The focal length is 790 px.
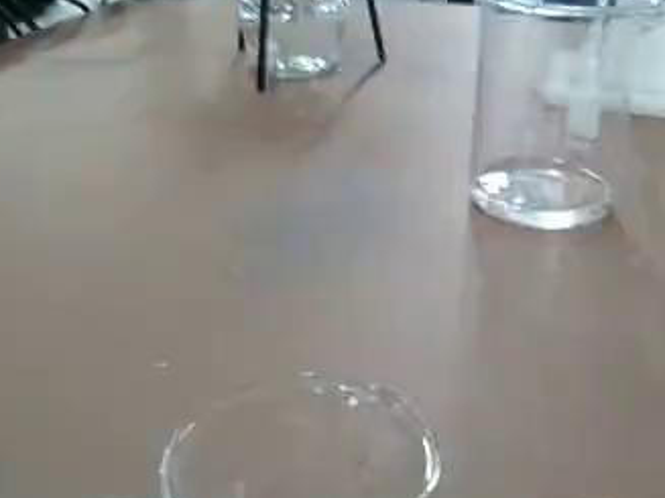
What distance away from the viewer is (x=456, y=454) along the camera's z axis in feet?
0.73

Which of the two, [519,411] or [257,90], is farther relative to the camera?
[257,90]

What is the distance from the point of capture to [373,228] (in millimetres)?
353

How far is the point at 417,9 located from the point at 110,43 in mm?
290

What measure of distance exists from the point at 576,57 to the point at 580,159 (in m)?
0.05

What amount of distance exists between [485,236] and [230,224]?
113 millimetres

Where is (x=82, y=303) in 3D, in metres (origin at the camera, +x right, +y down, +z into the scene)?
(-0.092, 0.021, 0.302)

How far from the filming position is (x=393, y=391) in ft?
0.82

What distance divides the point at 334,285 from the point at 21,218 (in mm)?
153

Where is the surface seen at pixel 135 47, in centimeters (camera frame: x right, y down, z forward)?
(-15.2, -15.6, 63.4)

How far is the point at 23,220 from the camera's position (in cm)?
36.6

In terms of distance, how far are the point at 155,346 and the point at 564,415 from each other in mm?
139

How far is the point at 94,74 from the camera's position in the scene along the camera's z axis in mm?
571

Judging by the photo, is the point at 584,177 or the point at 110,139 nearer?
the point at 584,177

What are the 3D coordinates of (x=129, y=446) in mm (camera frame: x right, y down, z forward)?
(-58, 57, 233)

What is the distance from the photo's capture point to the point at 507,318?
286mm

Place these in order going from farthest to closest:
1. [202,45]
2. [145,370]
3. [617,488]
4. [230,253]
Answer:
[202,45] → [230,253] → [145,370] → [617,488]

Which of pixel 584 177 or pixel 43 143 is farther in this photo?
pixel 43 143

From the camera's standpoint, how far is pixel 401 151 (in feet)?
1.43

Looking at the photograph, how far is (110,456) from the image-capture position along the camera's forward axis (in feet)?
0.75

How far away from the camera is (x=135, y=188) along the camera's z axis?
1.295 ft

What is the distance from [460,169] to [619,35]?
0.12m

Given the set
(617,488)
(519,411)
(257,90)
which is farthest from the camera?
(257,90)
